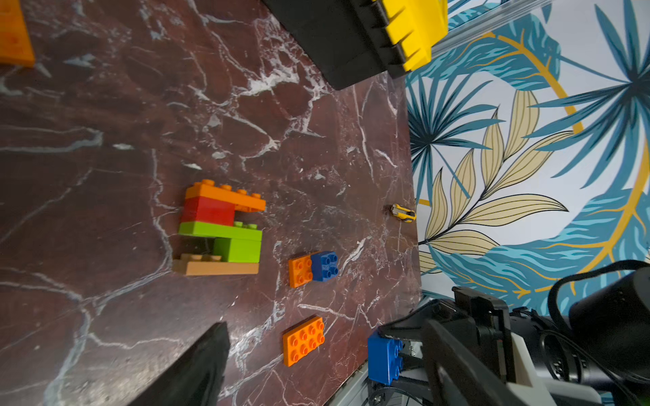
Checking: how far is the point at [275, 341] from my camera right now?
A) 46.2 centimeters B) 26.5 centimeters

B

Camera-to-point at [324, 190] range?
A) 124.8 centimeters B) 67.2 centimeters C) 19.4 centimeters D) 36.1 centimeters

D

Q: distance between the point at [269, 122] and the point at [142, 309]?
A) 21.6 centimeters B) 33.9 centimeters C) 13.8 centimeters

A

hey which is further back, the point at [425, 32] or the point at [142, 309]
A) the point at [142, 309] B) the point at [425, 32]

B

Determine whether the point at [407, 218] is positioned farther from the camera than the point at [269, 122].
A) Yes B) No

A

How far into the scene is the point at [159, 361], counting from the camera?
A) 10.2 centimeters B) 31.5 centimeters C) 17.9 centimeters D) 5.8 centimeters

C

